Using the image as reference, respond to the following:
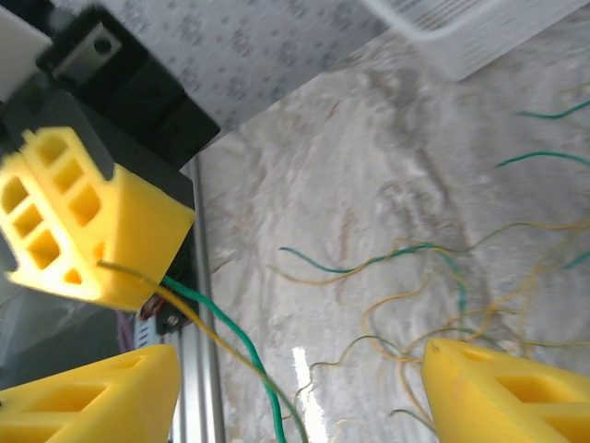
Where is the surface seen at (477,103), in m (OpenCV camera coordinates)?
(0.222, -0.144, 0.437)

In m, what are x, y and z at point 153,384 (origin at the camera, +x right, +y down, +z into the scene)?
(-0.032, 0.036, 0.080)

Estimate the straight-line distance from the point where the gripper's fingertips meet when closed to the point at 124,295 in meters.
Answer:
0.055

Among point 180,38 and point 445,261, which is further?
point 180,38

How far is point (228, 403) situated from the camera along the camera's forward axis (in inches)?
15.62

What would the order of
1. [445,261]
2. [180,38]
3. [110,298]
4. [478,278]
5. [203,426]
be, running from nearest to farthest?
[110,298], [478,278], [445,261], [203,426], [180,38]

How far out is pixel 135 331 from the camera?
530 mm

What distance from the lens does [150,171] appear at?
0.125 meters

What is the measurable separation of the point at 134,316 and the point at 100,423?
0.544m

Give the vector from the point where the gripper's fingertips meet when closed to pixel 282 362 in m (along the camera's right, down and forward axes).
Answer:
(-0.016, 0.117, 0.297)

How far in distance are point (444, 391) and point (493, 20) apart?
433mm

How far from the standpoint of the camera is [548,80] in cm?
40.5

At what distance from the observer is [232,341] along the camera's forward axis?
0.438 meters

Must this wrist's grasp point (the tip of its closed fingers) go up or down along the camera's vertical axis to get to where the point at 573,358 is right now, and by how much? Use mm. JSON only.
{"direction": "down", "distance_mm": 69}

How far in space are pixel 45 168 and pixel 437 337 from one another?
0.323m

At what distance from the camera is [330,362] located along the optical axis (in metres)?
0.364

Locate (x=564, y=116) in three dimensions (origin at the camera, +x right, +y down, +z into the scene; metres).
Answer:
(0.282, -0.110, 0.374)

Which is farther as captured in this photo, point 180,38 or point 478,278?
point 180,38

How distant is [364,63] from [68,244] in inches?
22.80

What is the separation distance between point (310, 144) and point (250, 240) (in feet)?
0.569

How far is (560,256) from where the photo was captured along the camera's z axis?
31.2 centimetres

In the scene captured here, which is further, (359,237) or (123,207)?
(359,237)

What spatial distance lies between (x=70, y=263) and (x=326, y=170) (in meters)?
0.424

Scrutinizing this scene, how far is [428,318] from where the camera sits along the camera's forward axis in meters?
0.339

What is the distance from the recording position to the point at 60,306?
2.136 feet

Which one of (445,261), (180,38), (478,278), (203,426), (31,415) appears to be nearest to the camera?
(31,415)

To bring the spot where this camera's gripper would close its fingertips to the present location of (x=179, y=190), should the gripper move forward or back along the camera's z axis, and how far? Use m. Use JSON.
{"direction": "forward", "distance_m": 0.042}
